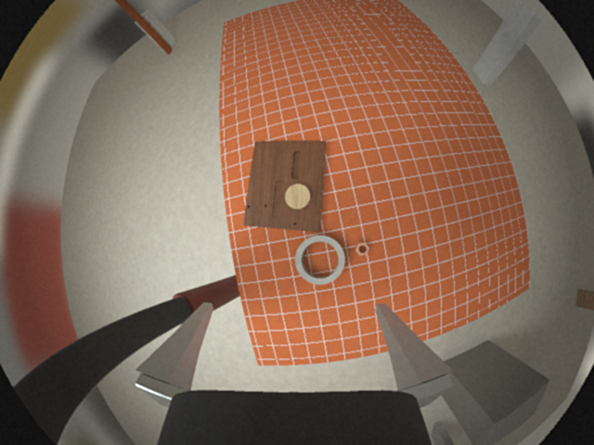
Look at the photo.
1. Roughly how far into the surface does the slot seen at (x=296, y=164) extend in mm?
8
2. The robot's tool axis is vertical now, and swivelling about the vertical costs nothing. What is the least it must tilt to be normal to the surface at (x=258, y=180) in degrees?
0
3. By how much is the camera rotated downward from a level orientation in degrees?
79
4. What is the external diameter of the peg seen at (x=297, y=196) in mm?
54
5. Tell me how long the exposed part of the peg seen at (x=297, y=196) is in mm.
6
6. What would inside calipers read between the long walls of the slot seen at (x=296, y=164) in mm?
19
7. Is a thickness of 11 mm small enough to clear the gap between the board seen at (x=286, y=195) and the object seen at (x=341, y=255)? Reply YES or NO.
NO
